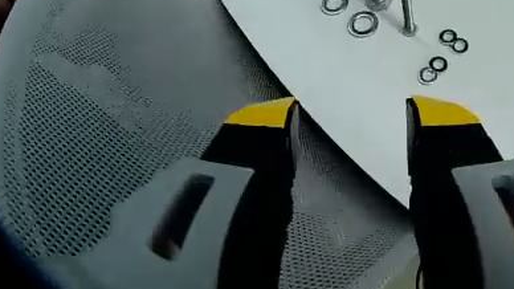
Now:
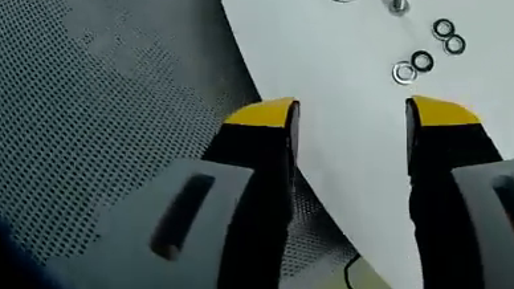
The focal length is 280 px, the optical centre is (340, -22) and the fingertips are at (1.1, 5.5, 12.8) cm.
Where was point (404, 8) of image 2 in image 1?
[414, 29]
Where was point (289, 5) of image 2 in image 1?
[322, 49]
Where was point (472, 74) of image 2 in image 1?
[482, 72]
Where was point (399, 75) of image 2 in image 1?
[423, 78]
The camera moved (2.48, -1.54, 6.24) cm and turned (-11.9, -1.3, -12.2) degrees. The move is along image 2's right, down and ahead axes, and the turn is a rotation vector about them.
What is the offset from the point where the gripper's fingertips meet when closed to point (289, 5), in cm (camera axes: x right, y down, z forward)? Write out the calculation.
Match in image 1: (322, 49)
Lens distortion: small
With the camera's turn undone = (322, 49) rotated by (11.9, 1.3, 12.2) degrees = (321, -15)
Parallax in x = 321 - 289 = 32 px
Pixels from centre = 321 - 340 = -19 px
Depth = (focal length * move right - pixels from centre * move ahead) / parallax = (280 * 2.48 - (-19) * 6.24) / 32 = (694.4 - (-118.56)) / 32 = 812.96 / 32 = 25.4 cm
Right of the camera: about -4.7 cm
Down from the camera: about 2.6 cm
Offset = (right, down, depth) - fingertips = (-4.7, 2.6, 25.4) - (1.1, 5.5, 12.8) = (-5.8, -2.9, 12.6) cm
Between the fingers? no
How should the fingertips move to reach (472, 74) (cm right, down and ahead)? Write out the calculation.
Match in image 1: (482, 72)
Lens distortion: too large to triangulate
Estimated depth: about 19.9 cm
Right of the camera: about 10.7 cm
Down from the camera: about 7.8 cm
Offset = (right, down, depth) - fingertips = (10.7, 7.8, 19.9) - (1.1, 5.5, 12.8) = (9.6, 2.3, 7.1) cm
Between the fingers? no
